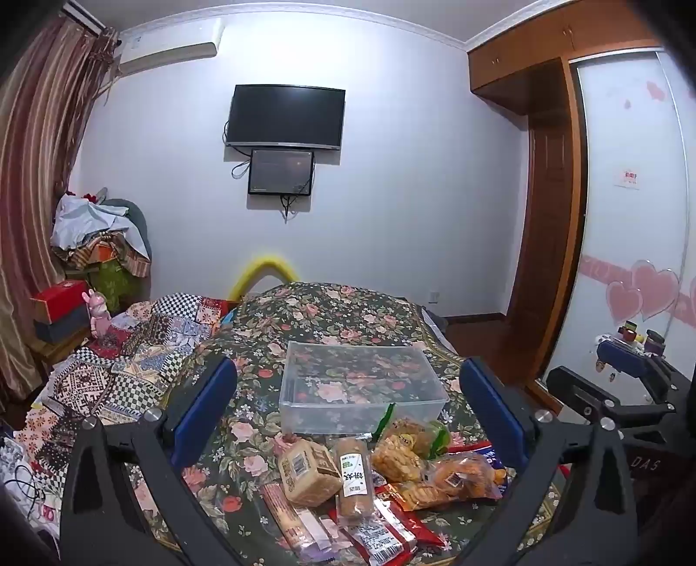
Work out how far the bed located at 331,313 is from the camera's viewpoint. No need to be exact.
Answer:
0.9 m
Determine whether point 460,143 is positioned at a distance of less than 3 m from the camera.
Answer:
yes
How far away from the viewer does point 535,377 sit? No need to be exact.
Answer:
1.2 m
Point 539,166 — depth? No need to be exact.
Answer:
1.8 m
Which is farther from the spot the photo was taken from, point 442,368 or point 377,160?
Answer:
point 377,160
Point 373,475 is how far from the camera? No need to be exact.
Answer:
0.3 m
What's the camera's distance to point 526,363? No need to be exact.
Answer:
1.7 m
